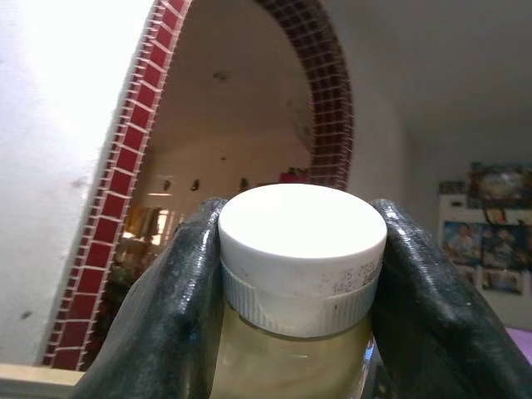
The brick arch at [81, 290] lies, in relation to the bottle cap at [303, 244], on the left side of it in the image.
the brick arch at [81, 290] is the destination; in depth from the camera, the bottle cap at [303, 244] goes farther
